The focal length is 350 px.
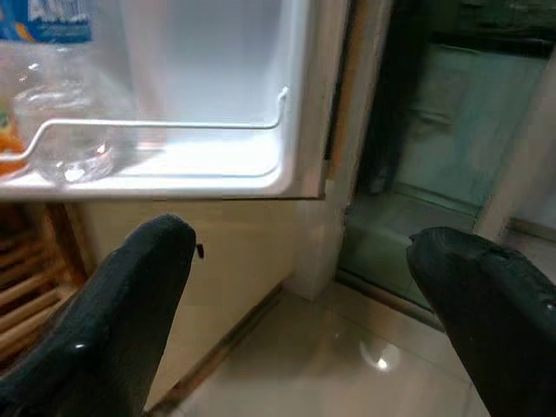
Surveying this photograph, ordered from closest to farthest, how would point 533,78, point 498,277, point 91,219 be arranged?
point 498,277, point 91,219, point 533,78

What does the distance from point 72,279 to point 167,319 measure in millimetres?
526

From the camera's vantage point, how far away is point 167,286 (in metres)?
0.084

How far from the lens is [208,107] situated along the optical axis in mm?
294

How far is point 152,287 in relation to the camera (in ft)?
0.243

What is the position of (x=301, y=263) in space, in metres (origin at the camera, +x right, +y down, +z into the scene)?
(0.073, 0.164, 1.018)

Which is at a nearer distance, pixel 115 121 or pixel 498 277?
pixel 498 277

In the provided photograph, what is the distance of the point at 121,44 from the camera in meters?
0.263

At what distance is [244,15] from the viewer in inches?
10.14

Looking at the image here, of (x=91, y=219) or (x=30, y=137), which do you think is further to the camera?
(x=91, y=219)

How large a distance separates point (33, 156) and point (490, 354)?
297mm

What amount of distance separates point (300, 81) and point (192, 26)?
9.7 cm

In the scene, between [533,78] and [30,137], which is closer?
[30,137]

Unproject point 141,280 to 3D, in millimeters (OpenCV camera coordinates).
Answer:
(-26, 14, 69)

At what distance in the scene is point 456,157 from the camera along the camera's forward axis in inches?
38.01

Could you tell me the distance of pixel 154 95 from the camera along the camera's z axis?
29.0cm

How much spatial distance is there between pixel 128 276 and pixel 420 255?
7.2cm

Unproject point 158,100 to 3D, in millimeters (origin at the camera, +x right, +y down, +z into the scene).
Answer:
(-98, -89, 292)

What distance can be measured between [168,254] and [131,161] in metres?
0.232

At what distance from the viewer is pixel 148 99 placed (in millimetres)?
290

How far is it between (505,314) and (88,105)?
0.867 ft

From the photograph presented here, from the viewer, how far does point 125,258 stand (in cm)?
7.1

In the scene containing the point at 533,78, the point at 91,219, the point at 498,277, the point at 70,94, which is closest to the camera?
the point at 498,277
